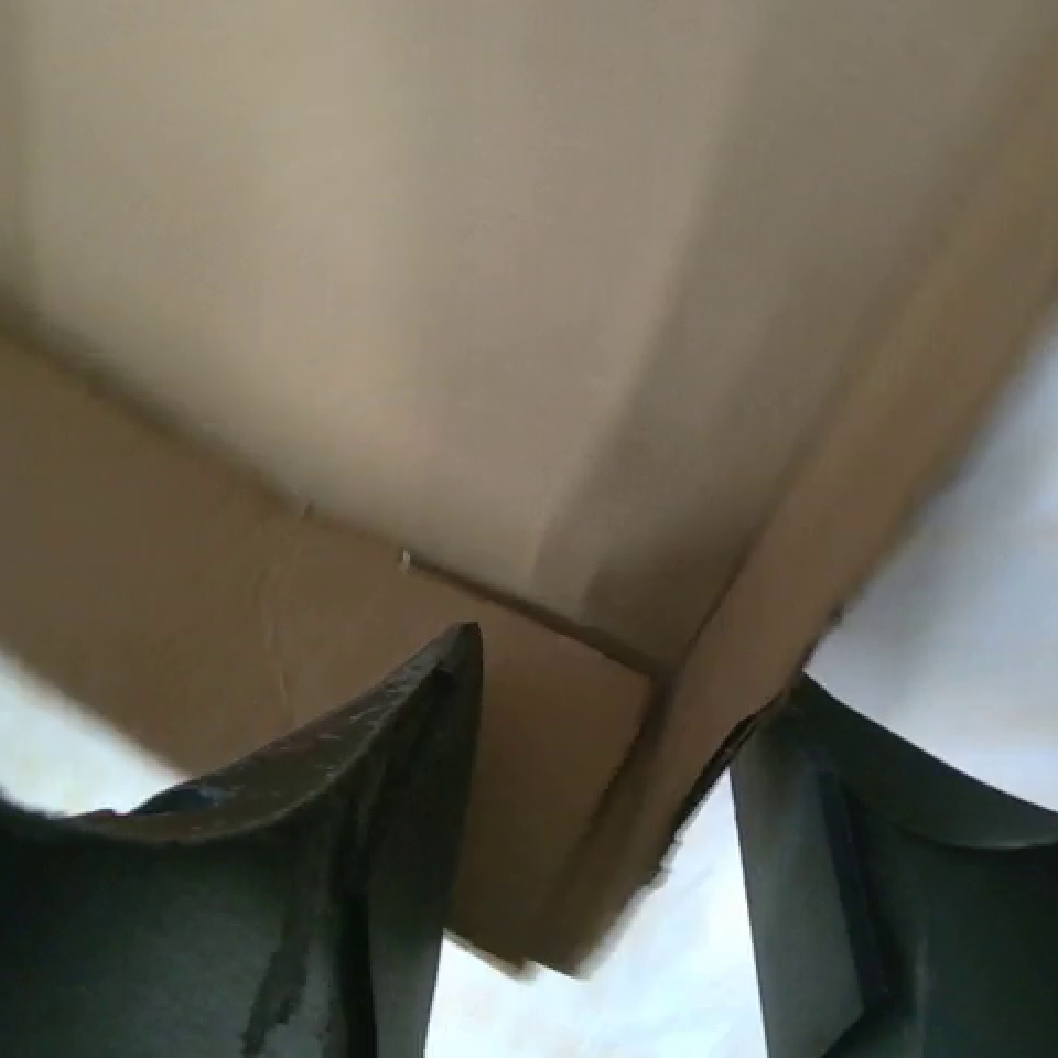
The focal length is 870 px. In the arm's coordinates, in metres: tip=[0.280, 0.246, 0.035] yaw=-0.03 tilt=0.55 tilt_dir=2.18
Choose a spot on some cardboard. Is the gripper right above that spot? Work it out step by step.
Cardboard: at (618, 307)
Where the gripper would land: (618, 616)
Offset right in the picture ≈ -0.001 m
Offset up in the picture ≈ 0.057 m
Picture right, in the arm's axes = (cos(yaw), sin(yaw)) = (cos(-0.03), sin(-0.03)) = (1.000, -0.030)
Picture up, in the arm's axes = (-sin(yaw), cos(yaw)) = (0.030, 1.000)
Move = offset right × picture right + offset up × picture up = -0.001 × (1.000, -0.030) + 0.057 × (0.030, 1.000) = (0.001, 0.057) m
Goal = tip + move = (0.280, 0.246) + (0.001, 0.057) = (0.281, 0.303) m
Distance to move = √(0.001² + 0.057²) = 0.057 m
Lined up (within 0.02 m)? 0.057 ≥ 0.02, so no
